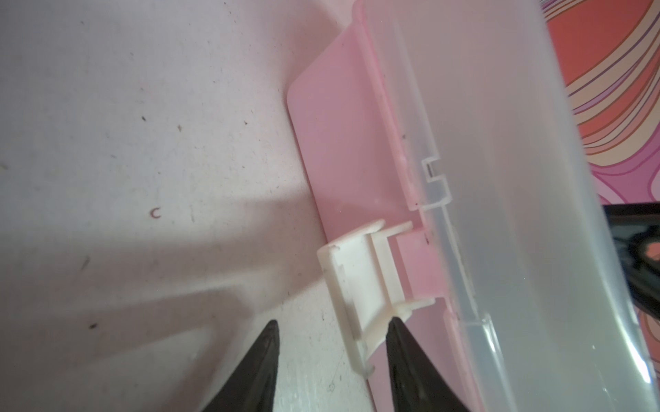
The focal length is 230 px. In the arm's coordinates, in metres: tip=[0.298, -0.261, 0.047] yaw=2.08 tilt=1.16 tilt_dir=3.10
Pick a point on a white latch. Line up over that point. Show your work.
White latch: pixel (356, 285)
Going straight down, the gripper lands at: (330, 335)
Gap right in the picture: about 0.012 m
Gap up in the picture: about 0.018 m
Picture right, in the arm's axes = (cos(yaw), sin(yaw)) = (cos(2.08), sin(2.08)) = (-0.487, 0.873)
Picture up, in the arm's axes = (-sin(yaw), cos(yaw)) = (-0.873, -0.487)
Move = gap right * picture right + gap up * picture up = 0.012 * (-0.487, 0.873) + 0.018 * (-0.873, -0.487) = (-0.022, 0.002) m
Target = tip + move = (0.298, -0.261) + (-0.022, 0.002) = (0.276, -0.259) m
Length of the move = sqrt((-0.022)^2 + 0.002^2) = 0.022 m
Lined up to begin with (within 0.02 m)? 0.022 >= 0.02, so no
